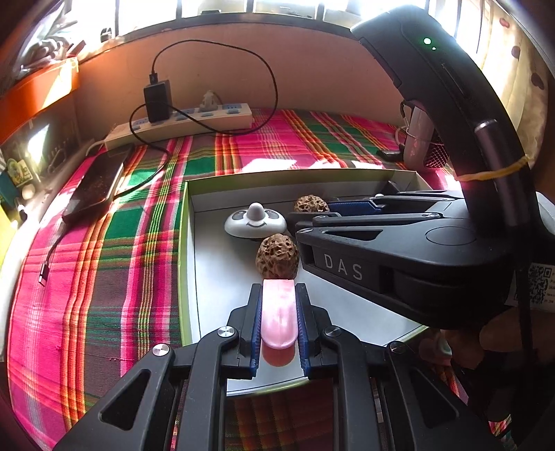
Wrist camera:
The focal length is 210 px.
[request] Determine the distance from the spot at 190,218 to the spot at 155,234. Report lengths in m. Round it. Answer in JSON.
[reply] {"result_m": 0.04}
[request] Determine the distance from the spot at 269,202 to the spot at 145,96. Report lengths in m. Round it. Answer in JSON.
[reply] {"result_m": 0.27}
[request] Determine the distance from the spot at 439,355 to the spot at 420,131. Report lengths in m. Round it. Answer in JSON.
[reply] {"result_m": 0.28}
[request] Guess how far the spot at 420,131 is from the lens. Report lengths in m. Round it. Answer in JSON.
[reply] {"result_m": 0.23}
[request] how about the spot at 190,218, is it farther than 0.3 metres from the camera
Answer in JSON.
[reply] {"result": false}
